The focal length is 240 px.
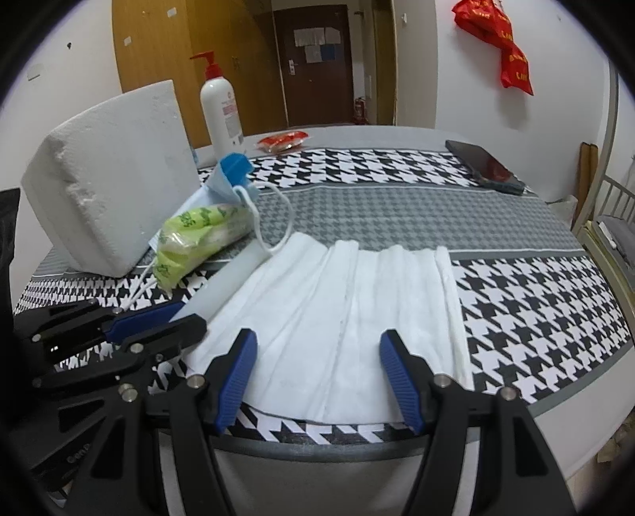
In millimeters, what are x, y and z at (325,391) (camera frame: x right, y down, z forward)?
(4, 59, 108)

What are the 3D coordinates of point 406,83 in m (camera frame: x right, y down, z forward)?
(0.614, -1.285, 1.227)

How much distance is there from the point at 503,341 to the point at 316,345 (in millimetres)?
116

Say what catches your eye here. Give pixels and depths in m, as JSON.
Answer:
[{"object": "white folded towel", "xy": [349, 326], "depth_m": 0.131}]

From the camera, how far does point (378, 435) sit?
9.2 centimetres

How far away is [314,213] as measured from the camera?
0.214 m

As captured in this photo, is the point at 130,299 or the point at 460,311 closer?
the point at 460,311

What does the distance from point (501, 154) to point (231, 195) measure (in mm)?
1575

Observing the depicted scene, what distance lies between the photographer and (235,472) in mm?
81

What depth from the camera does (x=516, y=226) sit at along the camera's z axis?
0.184 meters

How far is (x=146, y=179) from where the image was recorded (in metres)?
0.189

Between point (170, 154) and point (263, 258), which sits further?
point (170, 154)

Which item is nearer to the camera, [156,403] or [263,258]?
[156,403]

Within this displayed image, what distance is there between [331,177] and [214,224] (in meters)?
0.151

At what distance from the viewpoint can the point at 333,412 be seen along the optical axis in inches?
3.98

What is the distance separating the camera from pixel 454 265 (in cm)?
15.9

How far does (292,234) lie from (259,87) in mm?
2629

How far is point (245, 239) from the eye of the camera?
7.88 inches
